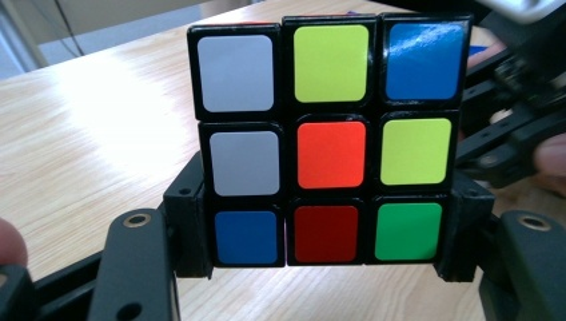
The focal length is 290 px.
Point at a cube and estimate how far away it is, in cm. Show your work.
Location: (327, 142)
Endpoints: (298, 155), (365, 155)
Apparent size = 365 - 298 = 67 px
Real size ≈ 1.7 cm
Depth = focal length · real size / apparent size = 290 · 1.7 / 67 = 7.4 cm
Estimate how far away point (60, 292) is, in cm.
6.3
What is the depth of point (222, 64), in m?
0.07
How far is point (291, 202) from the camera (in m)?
0.08
